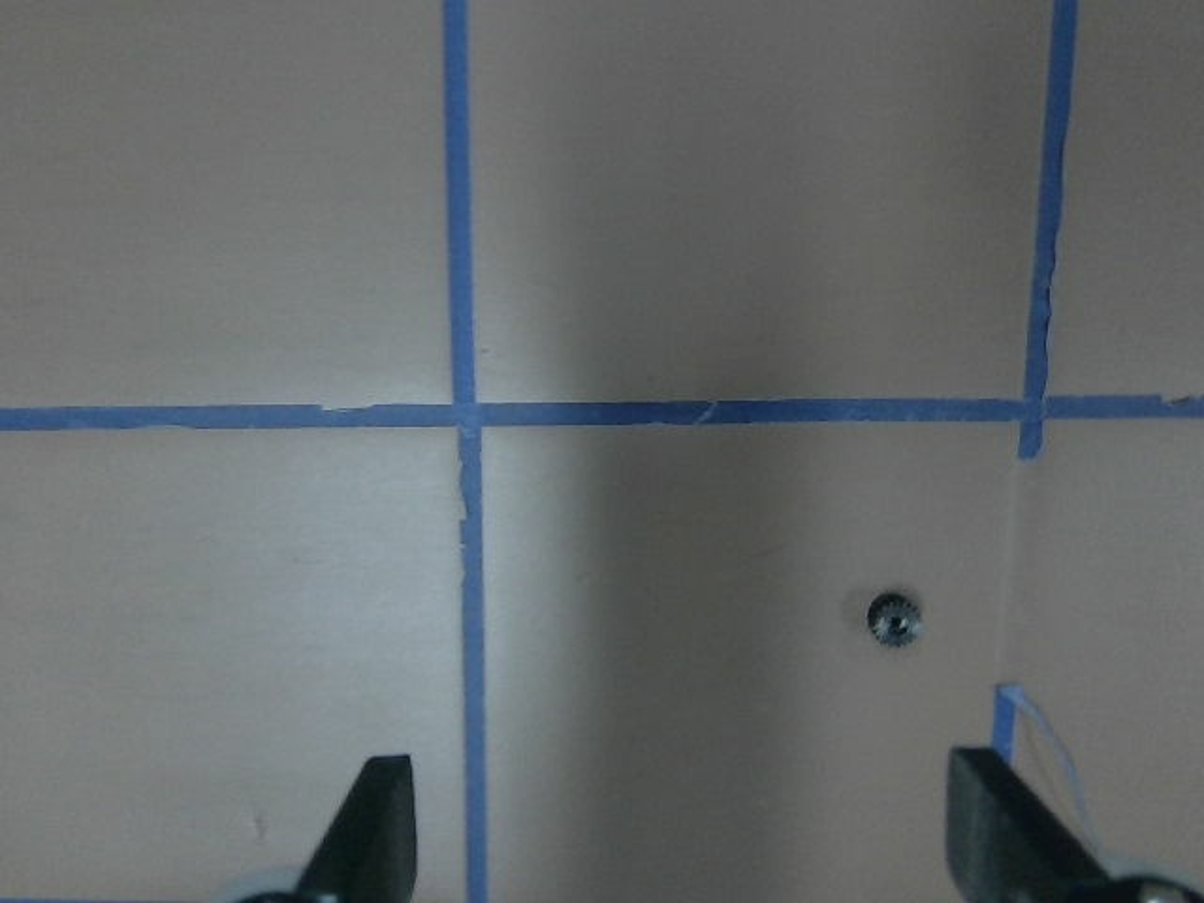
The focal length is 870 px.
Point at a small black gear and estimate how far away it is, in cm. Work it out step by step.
Location: (896, 621)
Endpoints: (895, 593), (895, 646)
Apparent size = 646 − 593 = 53 px
Real size ≈ 2.3 cm
Distance = focal length × real size / apparent size = 870 × 2.3 / 53 = 37.8 cm
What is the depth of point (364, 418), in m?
0.379
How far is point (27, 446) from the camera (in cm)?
38.5
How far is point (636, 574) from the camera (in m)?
0.389
